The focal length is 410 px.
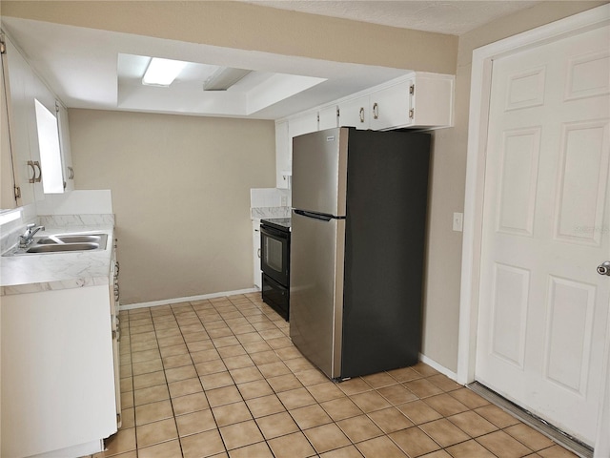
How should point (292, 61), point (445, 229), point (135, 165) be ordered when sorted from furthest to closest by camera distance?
1. point (135, 165)
2. point (445, 229)
3. point (292, 61)

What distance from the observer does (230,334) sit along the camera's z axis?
358cm

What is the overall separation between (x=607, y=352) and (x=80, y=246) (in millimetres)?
3171

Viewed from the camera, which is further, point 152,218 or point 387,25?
point 152,218

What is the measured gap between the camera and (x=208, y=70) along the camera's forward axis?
3.57m

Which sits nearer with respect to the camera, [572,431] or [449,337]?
[572,431]

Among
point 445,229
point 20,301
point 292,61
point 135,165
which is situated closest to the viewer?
point 20,301

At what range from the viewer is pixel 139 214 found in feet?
13.8

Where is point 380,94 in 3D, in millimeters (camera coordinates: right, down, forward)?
(524, -925, 2834)

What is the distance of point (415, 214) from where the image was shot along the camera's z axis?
279cm

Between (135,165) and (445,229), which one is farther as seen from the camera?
(135,165)

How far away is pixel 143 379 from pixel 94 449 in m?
0.74

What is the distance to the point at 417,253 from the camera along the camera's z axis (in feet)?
9.38

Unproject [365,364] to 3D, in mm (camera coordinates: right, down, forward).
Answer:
(414, 930, 2809)

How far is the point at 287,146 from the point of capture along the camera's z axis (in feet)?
14.6

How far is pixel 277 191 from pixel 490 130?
110 inches

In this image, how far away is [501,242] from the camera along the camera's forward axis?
8.04ft

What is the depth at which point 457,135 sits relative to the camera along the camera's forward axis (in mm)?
2615

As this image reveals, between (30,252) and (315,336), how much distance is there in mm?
2048

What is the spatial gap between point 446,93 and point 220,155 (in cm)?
264

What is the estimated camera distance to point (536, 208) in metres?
2.23

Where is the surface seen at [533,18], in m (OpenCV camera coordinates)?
(1.17, -1.08, 2.11)

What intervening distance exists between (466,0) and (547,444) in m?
2.29
